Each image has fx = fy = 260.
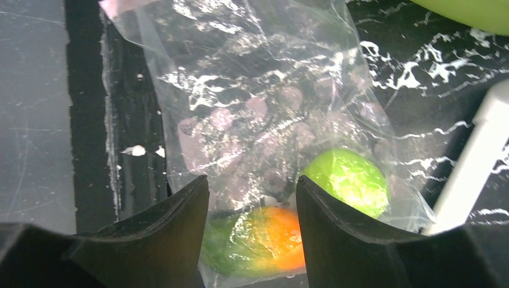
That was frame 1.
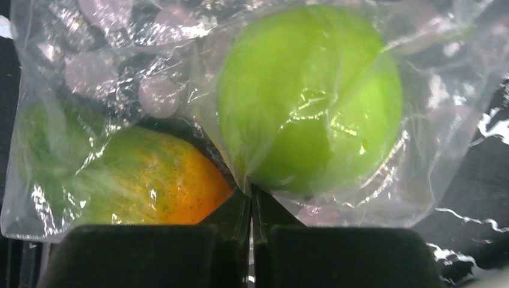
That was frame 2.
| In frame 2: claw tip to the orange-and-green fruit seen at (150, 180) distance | 5.4 cm |
